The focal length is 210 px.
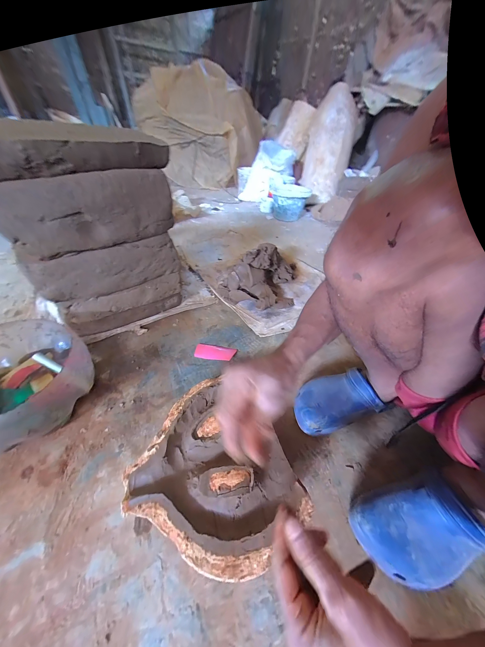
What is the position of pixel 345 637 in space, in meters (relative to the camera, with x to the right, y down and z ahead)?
(0.076, 0.230, 0.151)

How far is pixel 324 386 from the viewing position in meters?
0.450

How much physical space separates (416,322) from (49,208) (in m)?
0.541

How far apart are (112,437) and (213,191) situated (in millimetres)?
1911

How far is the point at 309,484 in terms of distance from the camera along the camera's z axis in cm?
37.1

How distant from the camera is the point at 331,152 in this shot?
1.286 m

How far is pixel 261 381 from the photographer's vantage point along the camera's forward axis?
239 millimetres

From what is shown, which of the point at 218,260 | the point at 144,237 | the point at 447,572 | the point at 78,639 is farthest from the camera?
the point at 218,260

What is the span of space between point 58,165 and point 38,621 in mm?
628

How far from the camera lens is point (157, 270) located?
537mm

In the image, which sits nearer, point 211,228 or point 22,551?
point 22,551

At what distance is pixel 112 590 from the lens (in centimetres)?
27.7

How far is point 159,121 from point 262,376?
2.243m

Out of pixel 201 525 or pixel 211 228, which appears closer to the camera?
pixel 201 525

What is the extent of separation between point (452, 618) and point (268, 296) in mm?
652

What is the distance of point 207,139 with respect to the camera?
1679mm

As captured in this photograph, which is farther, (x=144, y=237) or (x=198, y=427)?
(x=144, y=237)

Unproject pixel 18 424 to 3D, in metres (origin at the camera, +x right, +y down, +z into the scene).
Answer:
(-0.353, 0.158, 0.325)

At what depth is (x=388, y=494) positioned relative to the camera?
0.324m

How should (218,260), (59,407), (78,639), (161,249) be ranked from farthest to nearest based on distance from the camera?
(218,260)
(161,249)
(59,407)
(78,639)

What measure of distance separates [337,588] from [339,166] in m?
1.759

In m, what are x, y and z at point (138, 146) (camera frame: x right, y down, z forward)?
(-0.182, -0.310, 0.361)

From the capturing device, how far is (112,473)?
0.366 m
